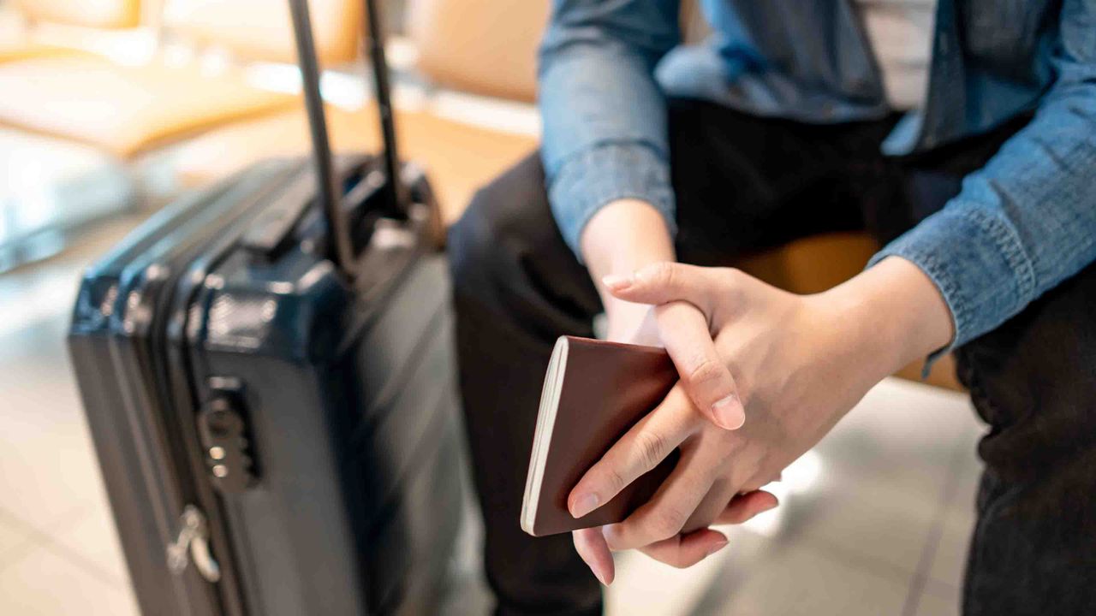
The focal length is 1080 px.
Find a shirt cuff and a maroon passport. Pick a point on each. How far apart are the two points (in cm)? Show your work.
Shirt cuff: pixel (969, 268), depth: about 68.6 cm
Maroon passport: pixel (592, 428), depth: about 62.9 cm
Gap across the image: about 25.9 cm
Depth gap = 68.6 - 62.9 = 5.7 cm
Distance = sqrt(gap across the image^2 + depth gap^2) = sqrt(25.9^2 + 5.7^2) = 26.5 cm
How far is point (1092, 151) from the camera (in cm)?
70.6
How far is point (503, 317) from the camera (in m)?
0.88
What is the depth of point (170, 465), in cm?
85.3
